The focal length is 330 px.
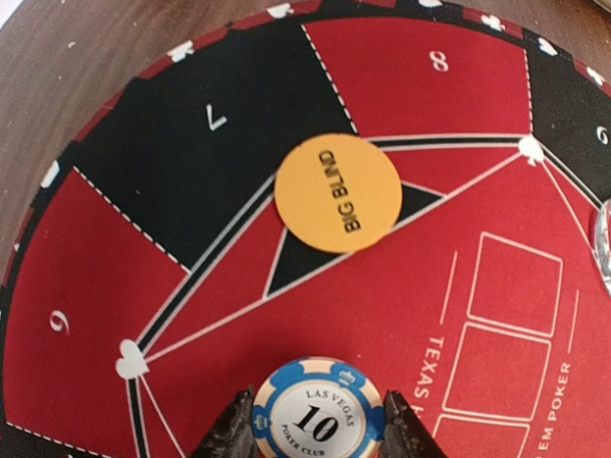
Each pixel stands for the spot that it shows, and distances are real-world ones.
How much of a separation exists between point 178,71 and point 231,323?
12.7 cm

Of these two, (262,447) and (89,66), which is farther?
(89,66)

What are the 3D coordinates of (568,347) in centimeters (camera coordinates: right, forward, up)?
(11.6, 10.7, -5.2)

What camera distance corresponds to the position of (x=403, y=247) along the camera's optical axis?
122mm

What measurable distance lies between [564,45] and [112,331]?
1.028 ft

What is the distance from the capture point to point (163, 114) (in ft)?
0.47

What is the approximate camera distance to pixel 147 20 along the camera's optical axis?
16.8cm

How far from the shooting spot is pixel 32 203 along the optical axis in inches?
5.29

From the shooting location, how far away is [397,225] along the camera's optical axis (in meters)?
0.12

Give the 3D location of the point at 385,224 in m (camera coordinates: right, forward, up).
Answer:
(0.030, 0.122, 0.002)

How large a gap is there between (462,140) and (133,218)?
0.15m

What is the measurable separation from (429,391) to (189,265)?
4.08 inches

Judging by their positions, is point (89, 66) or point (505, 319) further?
point (89, 66)

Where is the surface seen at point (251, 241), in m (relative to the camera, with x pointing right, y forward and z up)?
(-0.021, 0.125, -0.005)

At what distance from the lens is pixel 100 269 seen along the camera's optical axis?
0.12 metres

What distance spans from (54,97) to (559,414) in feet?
1.05

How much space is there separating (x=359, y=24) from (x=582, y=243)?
0.16 meters

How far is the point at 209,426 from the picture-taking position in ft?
0.35

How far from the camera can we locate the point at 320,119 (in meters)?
0.14

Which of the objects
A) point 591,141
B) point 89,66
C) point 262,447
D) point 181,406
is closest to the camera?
point 262,447

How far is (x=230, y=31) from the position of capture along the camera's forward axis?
0.512 ft

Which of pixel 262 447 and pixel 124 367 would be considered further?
pixel 124 367

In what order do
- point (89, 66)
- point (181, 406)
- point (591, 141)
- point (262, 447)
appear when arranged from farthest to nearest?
1. point (89, 66)
2. point (591, 141)
3. point (181, 406)
4. point (262, 447)
